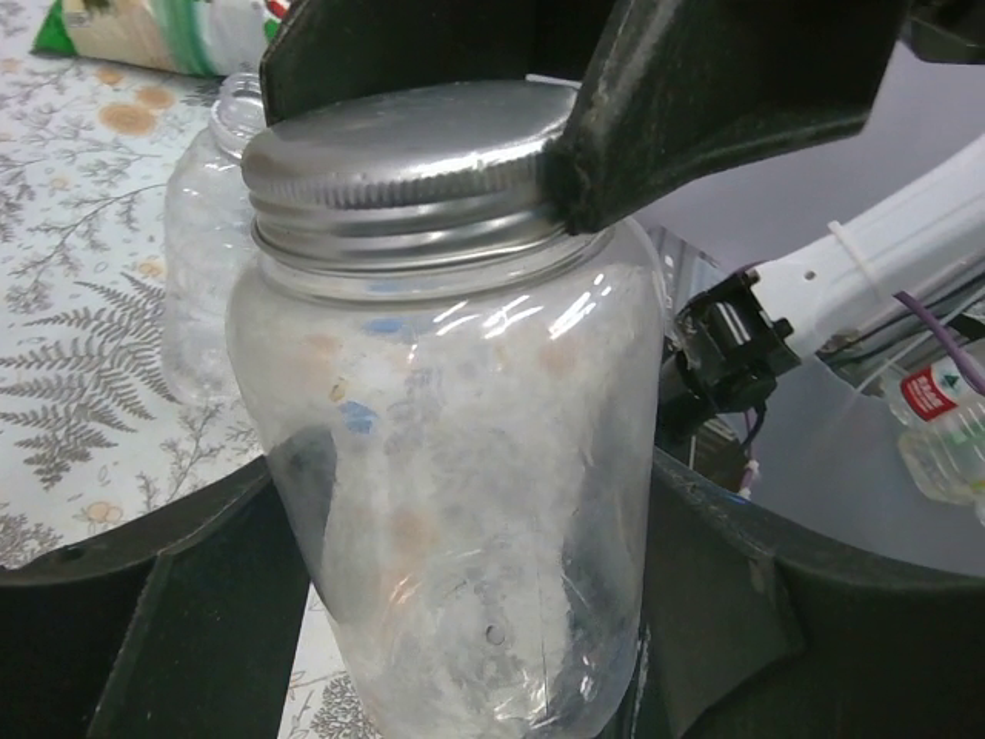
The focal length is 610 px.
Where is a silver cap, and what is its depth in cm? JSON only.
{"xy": [416, 177], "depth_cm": 6.4}
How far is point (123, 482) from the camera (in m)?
0.33
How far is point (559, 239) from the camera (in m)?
0.07
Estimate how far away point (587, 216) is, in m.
0.07
